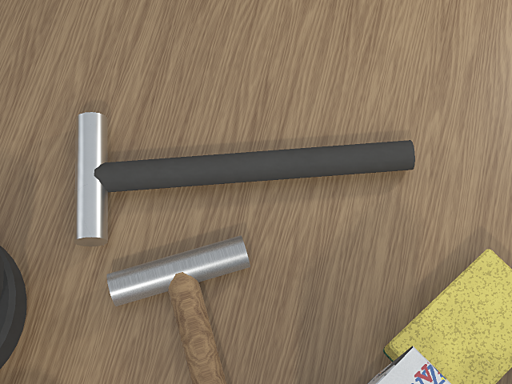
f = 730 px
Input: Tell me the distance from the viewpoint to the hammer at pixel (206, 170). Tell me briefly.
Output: 0.599 m from the camera.
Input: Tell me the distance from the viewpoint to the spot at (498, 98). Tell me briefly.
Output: 0.643 m from the camera.
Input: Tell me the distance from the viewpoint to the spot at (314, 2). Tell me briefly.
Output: 0.681 m from the camera.
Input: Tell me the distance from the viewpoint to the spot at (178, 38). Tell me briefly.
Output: 0.670 m from the camera.
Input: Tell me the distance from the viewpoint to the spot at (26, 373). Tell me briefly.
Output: 0.569 m from the camera.
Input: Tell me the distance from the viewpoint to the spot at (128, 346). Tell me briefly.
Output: 0.575 m from the camera.
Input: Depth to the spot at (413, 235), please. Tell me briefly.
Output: Roughly 0.602 m from the viewpoint.
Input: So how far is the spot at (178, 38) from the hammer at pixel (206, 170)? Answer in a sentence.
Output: They're about 0.146 m apart.
